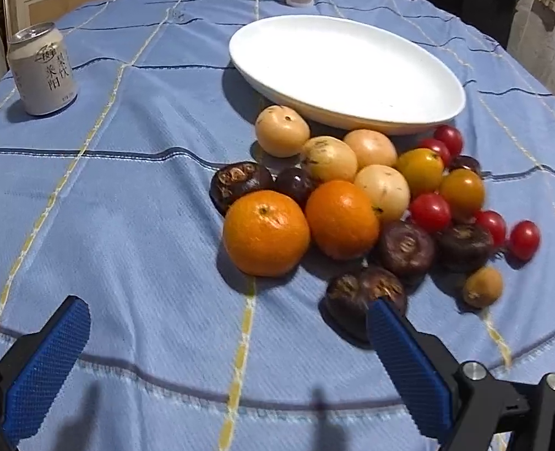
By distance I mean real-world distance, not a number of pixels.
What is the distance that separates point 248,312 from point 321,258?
5.7 centimetres

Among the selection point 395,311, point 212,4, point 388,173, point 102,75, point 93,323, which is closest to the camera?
point 395,311

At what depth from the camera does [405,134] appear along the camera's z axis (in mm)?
265

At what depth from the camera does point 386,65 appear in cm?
37.4

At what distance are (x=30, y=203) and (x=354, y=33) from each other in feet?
1.40

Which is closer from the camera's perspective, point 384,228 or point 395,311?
point 395,311

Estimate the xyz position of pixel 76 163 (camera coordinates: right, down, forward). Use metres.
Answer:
(-0.163, -0.050, 0.238)

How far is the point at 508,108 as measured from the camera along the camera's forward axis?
36.6cm

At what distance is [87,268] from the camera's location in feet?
0.59

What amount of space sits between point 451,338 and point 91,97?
385mm

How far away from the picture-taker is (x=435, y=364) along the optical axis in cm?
7.6

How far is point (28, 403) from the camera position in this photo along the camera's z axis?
0.06 metres

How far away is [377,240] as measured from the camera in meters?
0.20

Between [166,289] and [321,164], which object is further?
[321,164]

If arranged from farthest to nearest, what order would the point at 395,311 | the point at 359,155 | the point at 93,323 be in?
the point at 359,155, the point at 93,323, the point at 395,311

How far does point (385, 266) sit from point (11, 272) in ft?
0.77

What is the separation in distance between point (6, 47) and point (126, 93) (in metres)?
1.52

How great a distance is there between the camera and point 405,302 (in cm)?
17.1

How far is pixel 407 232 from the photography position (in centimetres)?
19.9

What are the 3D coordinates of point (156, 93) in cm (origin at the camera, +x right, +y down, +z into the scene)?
(-11.5, -12.8, 29.6)

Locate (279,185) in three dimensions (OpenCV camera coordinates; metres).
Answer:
(0.002, -0.024, 0.209)

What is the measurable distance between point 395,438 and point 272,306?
9.8 cm

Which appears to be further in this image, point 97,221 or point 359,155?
point 359,155
